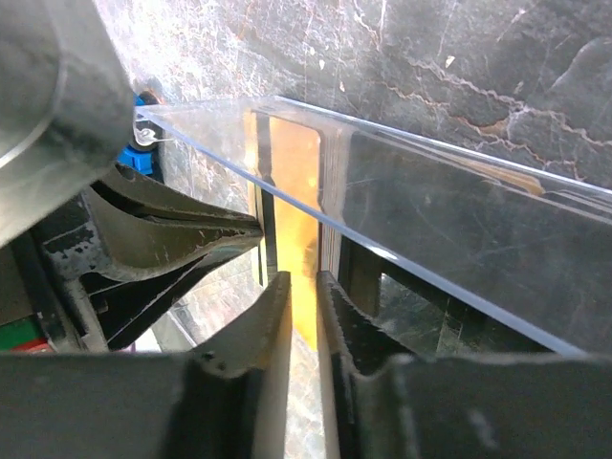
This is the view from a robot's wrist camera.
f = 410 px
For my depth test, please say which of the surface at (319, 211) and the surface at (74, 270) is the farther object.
surface at (319, 211)
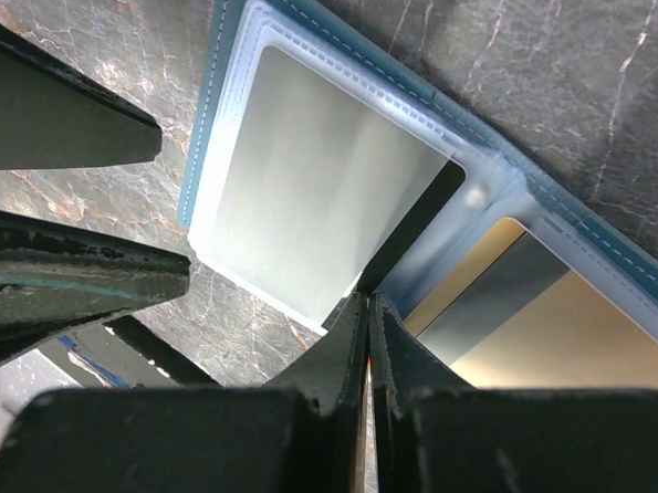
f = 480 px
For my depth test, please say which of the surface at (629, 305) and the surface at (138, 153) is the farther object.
surface at (138, 153)
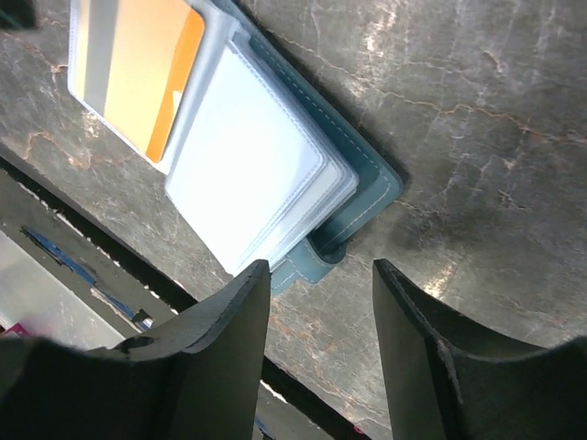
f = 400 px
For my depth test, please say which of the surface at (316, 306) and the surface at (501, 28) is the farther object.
surface at (316, 306)
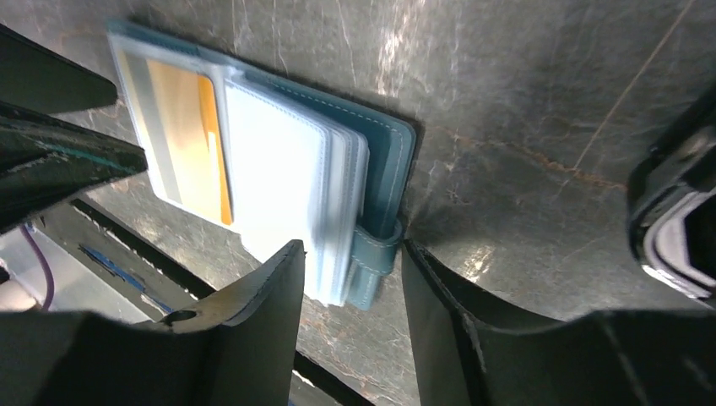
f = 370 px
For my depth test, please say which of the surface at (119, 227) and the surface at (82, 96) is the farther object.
surface at (119, 227)
